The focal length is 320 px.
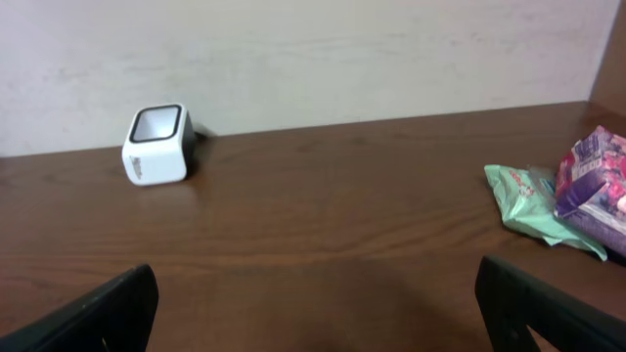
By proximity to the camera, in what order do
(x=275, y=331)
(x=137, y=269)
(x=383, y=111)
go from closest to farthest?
(x=137, y=269) < (x=275, y=331) < (x=383, y=111)

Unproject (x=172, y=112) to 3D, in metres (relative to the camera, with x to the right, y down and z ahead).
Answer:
(-0.215, -0.097, 0.495)

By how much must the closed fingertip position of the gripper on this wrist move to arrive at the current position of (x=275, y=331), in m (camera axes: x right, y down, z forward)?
(-0.028, 0.094, 0.164)

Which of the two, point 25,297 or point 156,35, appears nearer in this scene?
point 25,297

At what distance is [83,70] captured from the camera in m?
0.536

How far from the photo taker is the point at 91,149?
0.614 meters

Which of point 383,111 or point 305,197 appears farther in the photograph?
point 383,111

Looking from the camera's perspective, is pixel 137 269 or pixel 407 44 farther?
pixel 407 44

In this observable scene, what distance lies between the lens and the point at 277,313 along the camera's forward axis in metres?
0.274

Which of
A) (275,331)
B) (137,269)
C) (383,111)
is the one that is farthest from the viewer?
(383,111)

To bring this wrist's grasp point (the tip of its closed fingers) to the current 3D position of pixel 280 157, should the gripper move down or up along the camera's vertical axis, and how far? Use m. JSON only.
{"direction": "up", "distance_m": 0.062}

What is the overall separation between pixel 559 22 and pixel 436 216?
1.461 ft

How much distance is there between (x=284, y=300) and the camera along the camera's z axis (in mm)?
284

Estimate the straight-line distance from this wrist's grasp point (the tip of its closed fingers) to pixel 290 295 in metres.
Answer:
0.209

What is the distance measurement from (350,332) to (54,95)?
0.632m

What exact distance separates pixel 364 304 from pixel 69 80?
60.3cm

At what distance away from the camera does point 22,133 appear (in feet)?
1.942

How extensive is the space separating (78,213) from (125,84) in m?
0.242

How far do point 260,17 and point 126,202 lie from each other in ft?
1.135

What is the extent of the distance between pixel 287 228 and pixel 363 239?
88 mm

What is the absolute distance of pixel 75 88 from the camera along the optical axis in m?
0.551

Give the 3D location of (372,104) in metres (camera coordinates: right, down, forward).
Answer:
(0.114, -0.130, 0.586)

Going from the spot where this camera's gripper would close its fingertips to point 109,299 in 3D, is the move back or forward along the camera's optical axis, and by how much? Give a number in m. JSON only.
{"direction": "back", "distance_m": 0.021}

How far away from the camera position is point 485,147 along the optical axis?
0.486 m

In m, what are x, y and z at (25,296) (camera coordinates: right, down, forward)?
(-0.285, 0.122, 0.315)

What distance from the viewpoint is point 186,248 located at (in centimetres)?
35.4

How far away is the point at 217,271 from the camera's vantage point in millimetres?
321
